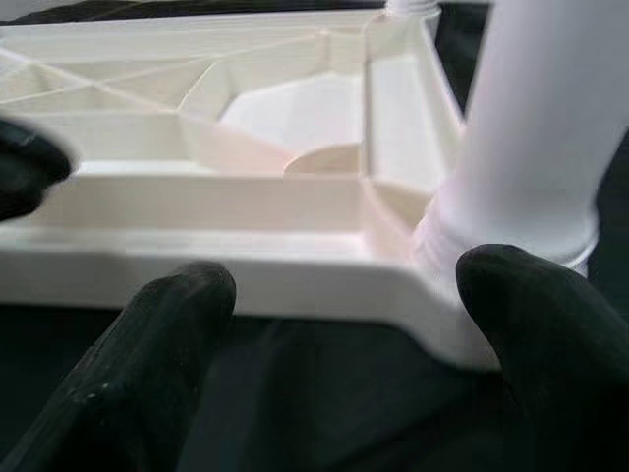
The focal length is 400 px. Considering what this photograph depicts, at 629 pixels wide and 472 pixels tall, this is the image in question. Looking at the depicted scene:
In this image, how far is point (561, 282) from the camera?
0.236 ft

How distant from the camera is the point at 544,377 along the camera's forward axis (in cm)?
6.8

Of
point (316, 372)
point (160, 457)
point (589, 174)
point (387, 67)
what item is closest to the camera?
point (160, 457)

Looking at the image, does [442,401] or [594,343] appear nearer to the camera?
[594,343]

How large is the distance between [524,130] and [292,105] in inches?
9.68

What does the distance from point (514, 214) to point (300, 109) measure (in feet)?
0.771

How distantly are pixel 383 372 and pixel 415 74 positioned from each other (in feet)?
0.880

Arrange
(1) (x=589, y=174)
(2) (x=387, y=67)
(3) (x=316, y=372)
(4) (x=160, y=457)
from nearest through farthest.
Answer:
1. (4) (x=160, y=457)
2. (1) (x=589, y=174)
3. (3) (x=316, y=372)
4. (2) (x=387, y=67)

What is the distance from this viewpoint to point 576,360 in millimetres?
62

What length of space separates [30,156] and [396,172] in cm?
16.3

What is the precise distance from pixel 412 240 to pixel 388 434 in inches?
2.60

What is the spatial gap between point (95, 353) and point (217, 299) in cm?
2.5

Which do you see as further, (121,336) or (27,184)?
(27,184)

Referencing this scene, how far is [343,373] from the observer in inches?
5.66

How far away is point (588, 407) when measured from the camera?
60mm

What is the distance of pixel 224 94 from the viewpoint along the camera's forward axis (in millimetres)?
327

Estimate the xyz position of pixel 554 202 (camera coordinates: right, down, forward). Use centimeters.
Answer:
(6.3, -0.7, 10.4)

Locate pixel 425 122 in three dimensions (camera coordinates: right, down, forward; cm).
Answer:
(7.4, -7.2, 26.7)

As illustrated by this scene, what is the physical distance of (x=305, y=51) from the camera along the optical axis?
1.191ft

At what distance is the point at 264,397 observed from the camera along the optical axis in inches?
5.43

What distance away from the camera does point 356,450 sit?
12.5 cm

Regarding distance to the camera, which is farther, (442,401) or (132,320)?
(442,401)

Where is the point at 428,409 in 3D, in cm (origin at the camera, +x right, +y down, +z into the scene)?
(3.8, 6.0, 13.3)
